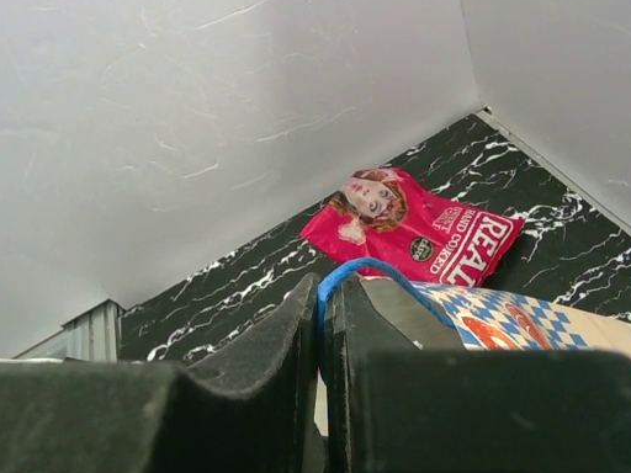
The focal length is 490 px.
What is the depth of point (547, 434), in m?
0.031
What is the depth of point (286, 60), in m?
0.689
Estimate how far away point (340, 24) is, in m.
0.686
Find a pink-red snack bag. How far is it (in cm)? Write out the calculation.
Pixel: (383, 216)
Opposite edges: (331, 199), (495, 268)
Size in pixels = √((495 − 331)² + (268 − 199)²) = 178 px
True size ≈ 22.7 cm
Depth = focal length × true size ÷ size in pixels = 490 × 22.7 ÷ 178 = 62.5 cm
